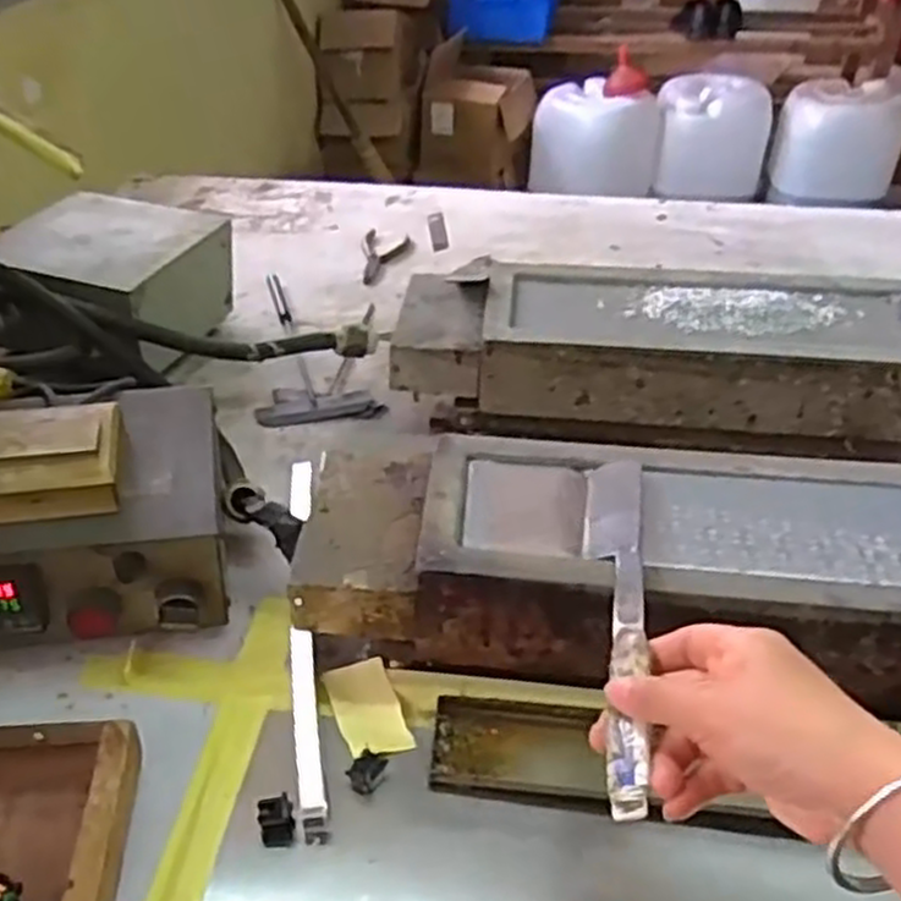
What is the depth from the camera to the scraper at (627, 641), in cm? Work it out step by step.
Edge pixels: (609, 461), (627, 821)
True span across the view: about 18.0 cm
Span in the image = sqrt((627 - 609)^2 + (821 - 461)^2) = 360 px
Focal length: about 920 px
Distance from the camera = focal length * true span / span in the image = 920 * 18.0 / 360 = 46.0 cm
